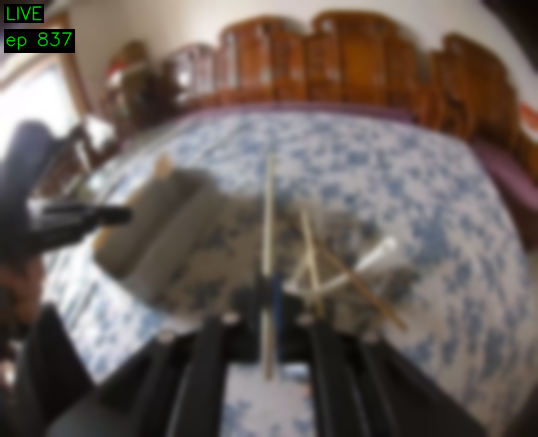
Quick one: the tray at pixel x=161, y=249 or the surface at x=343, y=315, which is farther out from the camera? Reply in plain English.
The tray at pixel x=161, y=249, by depth.

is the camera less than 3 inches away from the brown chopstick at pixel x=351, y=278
No

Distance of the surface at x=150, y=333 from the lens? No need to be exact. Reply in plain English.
About 7 inches from the camera.

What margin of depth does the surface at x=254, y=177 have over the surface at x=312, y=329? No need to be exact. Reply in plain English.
My estimate is 11 inches.

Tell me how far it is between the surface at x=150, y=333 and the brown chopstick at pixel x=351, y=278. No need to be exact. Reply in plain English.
That's roughly 9 inches.

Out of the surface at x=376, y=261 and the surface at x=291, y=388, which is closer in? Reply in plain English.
The surface at x=291, y=388 is the nearer one.

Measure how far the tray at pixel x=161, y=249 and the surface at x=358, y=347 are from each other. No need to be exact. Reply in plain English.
My estimate is 8 inches.

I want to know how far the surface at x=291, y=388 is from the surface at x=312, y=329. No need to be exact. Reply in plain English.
My estimate is 4 inches.

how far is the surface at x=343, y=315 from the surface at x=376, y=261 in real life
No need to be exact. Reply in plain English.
The distance is about 3 inches.

